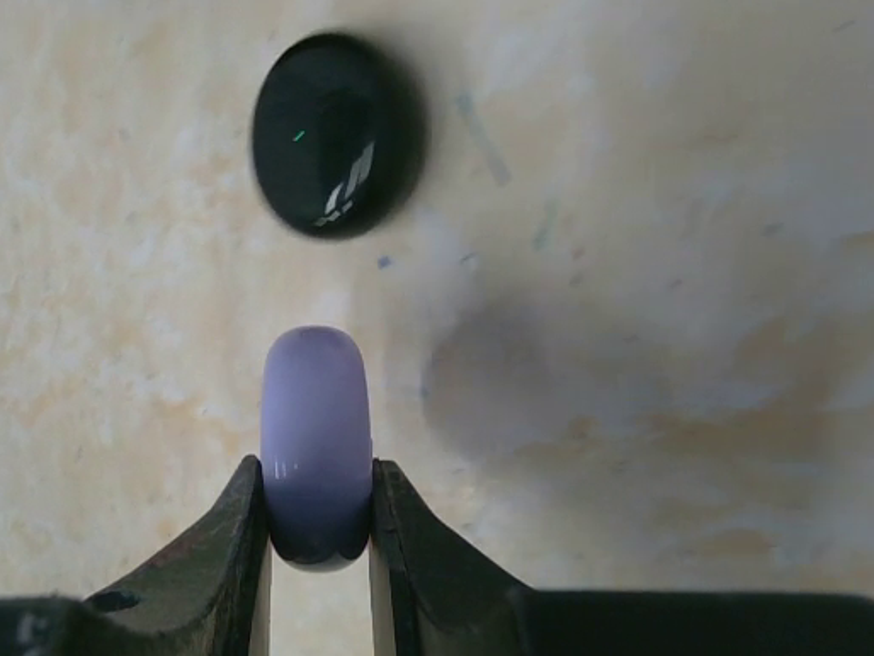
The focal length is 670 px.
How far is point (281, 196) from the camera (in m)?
0.164
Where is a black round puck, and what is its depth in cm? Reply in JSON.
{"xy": [340, 118], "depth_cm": 14.8}
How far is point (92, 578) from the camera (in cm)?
30.9
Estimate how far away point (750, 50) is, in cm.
11.2
